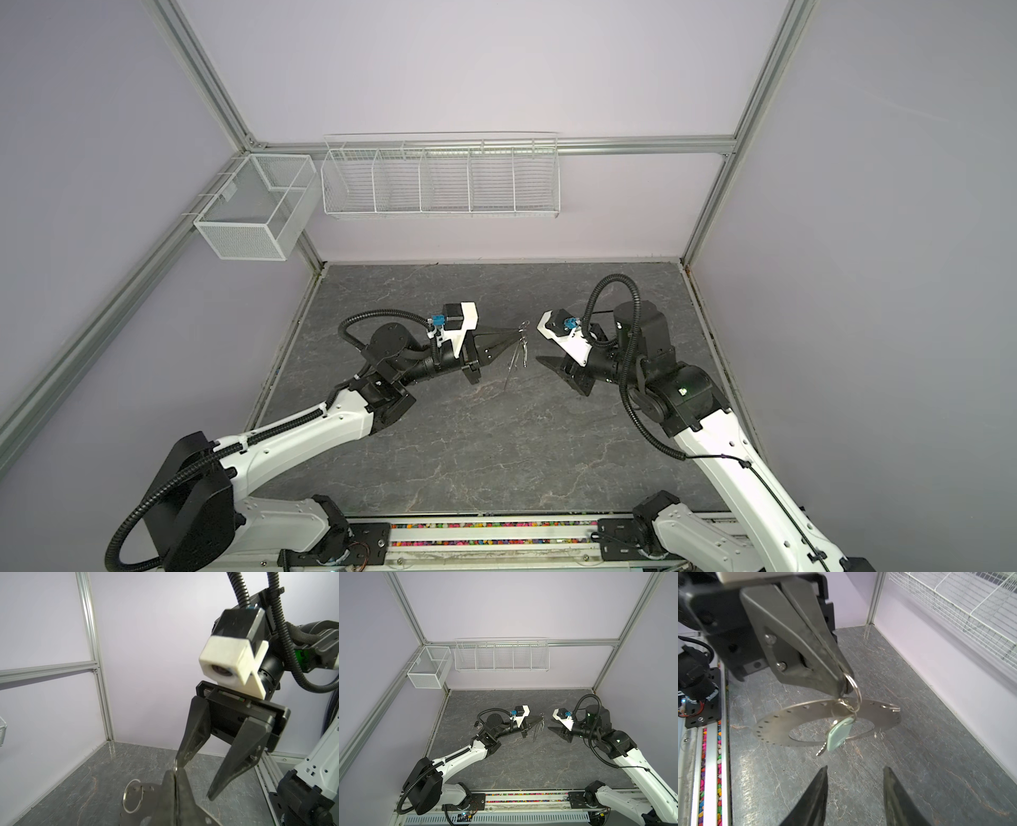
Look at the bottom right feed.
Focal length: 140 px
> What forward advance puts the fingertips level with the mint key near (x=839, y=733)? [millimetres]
16 millimetres.
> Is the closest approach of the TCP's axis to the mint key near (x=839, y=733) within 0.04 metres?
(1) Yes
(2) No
1
